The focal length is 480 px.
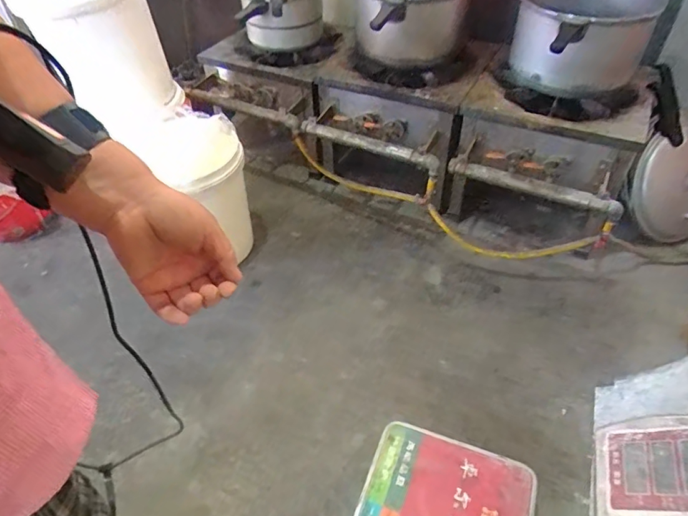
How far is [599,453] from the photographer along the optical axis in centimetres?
65.1

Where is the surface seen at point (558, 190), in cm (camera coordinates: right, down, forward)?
(53.7, -16.8, 120.1)

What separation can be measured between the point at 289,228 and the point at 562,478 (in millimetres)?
1028

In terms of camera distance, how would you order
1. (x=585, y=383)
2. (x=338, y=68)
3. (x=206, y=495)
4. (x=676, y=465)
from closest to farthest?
1. (x=676, y=465)
2. (x=206, y=495)
3. (x=585, y=383)
4. (x=338, y=68)

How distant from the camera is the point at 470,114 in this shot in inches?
52.48

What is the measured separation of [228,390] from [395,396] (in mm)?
408

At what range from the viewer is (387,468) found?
0.922 m

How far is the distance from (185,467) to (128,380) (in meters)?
0.285

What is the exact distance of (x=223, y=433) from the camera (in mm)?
1086

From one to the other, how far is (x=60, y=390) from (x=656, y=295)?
145.0 cm

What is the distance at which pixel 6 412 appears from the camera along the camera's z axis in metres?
0.456

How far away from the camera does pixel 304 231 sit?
5.188 feet

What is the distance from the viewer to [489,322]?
1.321 metres

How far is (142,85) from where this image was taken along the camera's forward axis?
1.248 m

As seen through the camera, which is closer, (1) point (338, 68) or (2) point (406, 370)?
(2) point (406, 370)

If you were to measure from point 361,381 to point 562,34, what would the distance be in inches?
40.12

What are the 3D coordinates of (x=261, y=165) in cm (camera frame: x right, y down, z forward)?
(-31.6, -35.7, 185.0)

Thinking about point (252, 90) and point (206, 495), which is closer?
point (206, 495)

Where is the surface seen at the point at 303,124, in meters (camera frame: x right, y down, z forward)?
(-0.118, -0.385, 1.386)

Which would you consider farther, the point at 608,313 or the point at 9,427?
the point at 608,313

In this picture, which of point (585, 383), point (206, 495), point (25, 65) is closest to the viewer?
point (25, 65)

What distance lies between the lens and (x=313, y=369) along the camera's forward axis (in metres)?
1.224

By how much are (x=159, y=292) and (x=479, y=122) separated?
45.15 inches
